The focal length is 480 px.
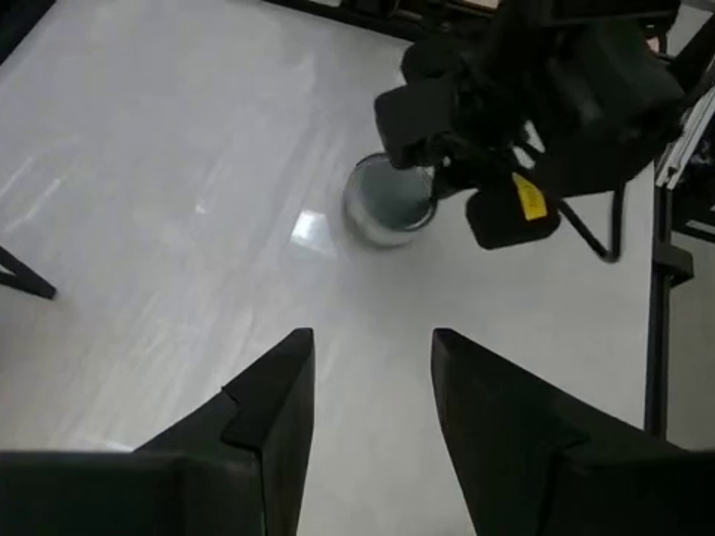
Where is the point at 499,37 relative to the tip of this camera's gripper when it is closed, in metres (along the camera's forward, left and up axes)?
(0.177, -0.080, 0.154)

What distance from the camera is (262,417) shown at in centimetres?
6.5

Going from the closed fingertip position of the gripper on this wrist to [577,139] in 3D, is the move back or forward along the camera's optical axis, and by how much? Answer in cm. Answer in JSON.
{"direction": "forward", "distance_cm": 14.0}

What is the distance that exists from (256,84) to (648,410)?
0.50 m

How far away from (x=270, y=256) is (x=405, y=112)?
18.6 cm

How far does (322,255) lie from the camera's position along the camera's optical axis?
1.492 ft

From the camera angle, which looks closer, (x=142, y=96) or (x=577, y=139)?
(x=577, y=139)

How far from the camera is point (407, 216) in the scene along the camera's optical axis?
1.438 ft

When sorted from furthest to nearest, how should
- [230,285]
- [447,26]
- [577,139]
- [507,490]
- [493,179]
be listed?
[447,26], [230,285], [493,179], [577,139], [507,490]

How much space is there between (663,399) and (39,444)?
51.8 centimetres

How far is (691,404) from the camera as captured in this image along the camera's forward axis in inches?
53.70

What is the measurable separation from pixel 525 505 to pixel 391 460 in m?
0.34

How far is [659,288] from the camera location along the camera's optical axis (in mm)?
482

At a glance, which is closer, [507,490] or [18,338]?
[507,490]

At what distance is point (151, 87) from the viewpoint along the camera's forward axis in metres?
0.52

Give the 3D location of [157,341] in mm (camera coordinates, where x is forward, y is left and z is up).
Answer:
(401, 172, -63)

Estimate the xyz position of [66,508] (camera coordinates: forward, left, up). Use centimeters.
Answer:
(3.4, 2.2, -1.8)

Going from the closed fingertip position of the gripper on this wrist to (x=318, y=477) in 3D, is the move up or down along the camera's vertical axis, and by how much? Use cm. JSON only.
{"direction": "down", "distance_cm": 14.2}

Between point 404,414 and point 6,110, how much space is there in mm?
510

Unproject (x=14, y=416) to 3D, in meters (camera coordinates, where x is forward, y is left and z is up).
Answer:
(0.361, 0.273, -0.118)

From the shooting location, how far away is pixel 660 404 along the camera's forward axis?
0.43m

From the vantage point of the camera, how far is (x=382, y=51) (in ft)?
1.91

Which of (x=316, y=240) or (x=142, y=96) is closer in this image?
(x=316, y=240)

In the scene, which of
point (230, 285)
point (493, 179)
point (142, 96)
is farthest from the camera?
point (142, 96)

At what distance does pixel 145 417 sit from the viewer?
0.37 m

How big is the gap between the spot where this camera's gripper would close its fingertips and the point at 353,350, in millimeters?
313

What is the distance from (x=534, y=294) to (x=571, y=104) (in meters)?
0.24
